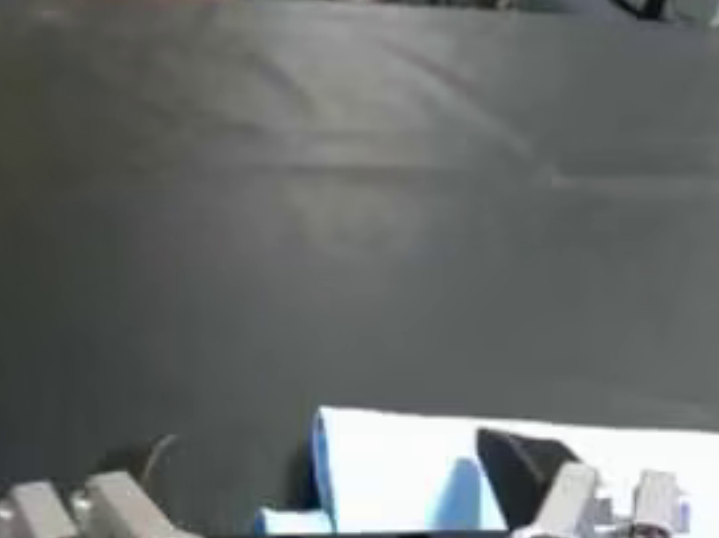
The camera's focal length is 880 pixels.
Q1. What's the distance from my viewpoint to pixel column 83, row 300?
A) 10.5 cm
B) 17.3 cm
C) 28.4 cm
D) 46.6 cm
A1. C

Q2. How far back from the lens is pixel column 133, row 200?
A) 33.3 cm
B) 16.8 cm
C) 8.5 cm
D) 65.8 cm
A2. A

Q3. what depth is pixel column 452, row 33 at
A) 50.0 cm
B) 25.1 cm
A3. A

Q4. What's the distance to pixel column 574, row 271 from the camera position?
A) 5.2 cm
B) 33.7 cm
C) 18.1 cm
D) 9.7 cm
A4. B

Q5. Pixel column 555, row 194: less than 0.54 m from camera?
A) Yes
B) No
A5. A

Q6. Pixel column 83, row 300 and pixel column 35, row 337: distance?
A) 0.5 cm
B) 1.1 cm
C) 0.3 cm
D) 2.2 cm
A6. D

